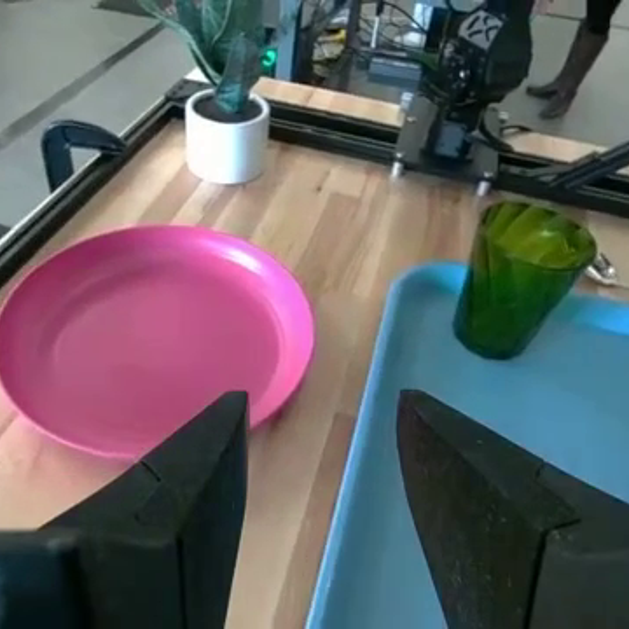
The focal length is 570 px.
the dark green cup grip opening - 8.1cm
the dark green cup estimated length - 13.0cm
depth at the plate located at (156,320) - 49.3cm
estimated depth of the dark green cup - 45.3cm
